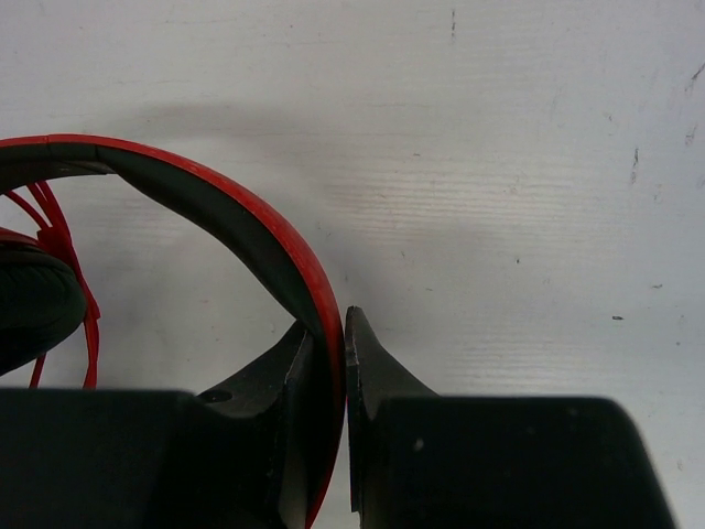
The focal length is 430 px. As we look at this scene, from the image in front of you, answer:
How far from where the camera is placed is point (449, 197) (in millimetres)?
205

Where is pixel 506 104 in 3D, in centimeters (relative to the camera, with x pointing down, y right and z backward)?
(-7.7, 7.1, -19.7)

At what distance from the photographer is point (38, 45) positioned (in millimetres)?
233

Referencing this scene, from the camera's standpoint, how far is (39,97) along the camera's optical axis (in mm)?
236

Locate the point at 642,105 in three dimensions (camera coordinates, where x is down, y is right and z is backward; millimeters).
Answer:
(-73, 128, -188)

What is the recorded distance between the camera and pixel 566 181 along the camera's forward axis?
19.6cm

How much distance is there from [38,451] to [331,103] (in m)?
0.203

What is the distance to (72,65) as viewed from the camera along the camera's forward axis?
0.231m

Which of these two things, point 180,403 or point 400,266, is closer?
point 180,403

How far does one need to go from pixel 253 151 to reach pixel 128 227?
0.270 feet

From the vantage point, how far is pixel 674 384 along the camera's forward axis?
0.638ft

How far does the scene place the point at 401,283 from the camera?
21.2cm

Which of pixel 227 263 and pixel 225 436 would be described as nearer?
pixel 225 436

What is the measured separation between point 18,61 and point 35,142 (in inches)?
6.37

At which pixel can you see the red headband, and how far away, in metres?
[238,222], 0.118 metres

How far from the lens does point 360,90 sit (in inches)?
8.17

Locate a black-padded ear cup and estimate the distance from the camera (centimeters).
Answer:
[33, 309], 14.9 centimeters

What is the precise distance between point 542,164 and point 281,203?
12.6 cm

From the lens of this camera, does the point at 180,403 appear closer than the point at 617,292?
Yes
